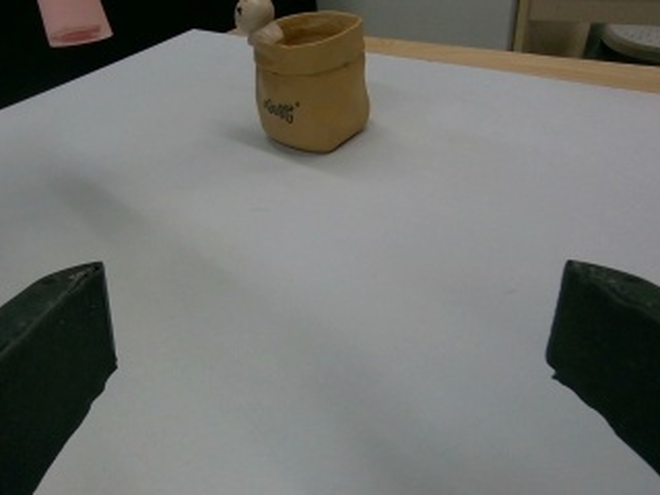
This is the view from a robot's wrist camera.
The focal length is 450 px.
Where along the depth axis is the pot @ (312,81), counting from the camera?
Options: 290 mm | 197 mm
290 mm
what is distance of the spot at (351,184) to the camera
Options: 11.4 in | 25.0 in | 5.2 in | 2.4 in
11.4 in
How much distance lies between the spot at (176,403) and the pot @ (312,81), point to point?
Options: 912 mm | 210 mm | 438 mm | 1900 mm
210 mm
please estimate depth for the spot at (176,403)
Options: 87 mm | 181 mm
181 mm
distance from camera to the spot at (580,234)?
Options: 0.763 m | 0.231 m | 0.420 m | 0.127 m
0.231 m
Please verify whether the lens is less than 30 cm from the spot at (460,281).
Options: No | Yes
Yes
